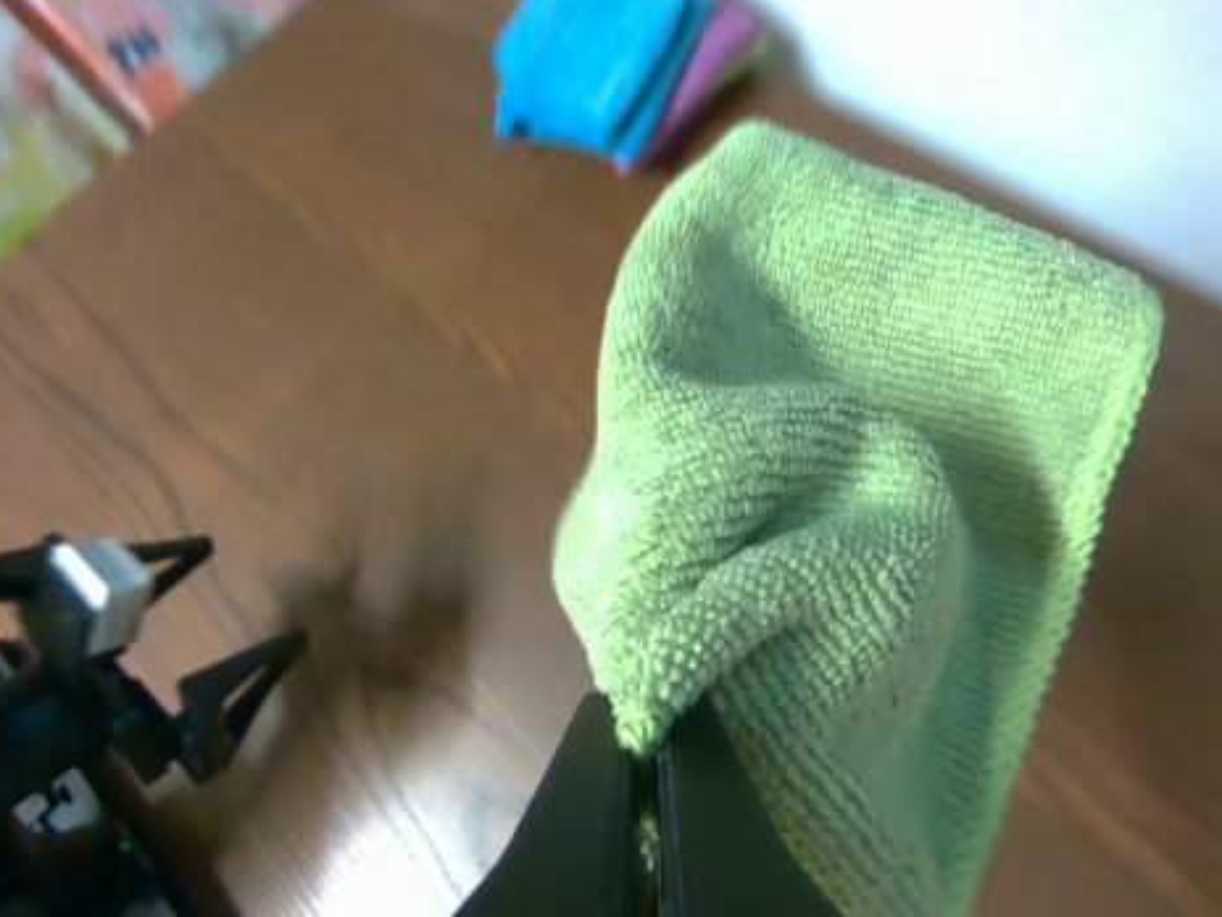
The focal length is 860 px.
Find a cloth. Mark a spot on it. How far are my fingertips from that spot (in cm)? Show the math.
Where the fingertips would meet: at (630, 752), depth ≈ 9.5 cm
Cloth: at (596, 43), depth ≈ 64.5 cm
Forward = object depth − fingertip depth = 64.5 − 9.5 = 55.0 cm
Right of the fingertips ≈ -2.7 cm
Down from the fingertips ≈ -33.4 cm
Total distance = √(forward² + right² + down²) = √(55.0² + (-2.7)² + (-33.4)²) = 64.4 cm
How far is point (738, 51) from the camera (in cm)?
67.2
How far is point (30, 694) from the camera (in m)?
0.41
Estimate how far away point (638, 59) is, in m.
0.64
